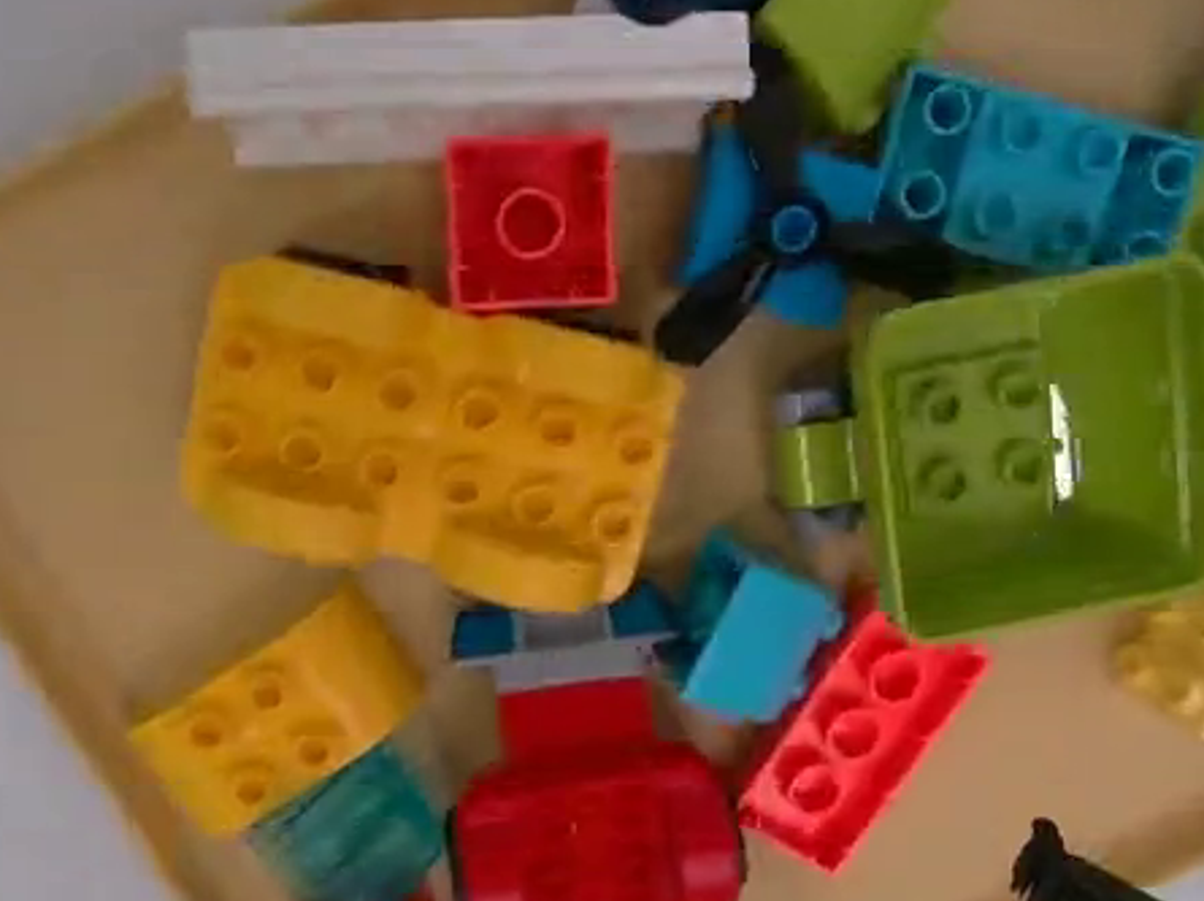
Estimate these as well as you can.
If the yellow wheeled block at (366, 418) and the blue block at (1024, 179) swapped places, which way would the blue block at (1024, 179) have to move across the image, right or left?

left

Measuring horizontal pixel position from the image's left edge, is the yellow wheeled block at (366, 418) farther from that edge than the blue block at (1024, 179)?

no

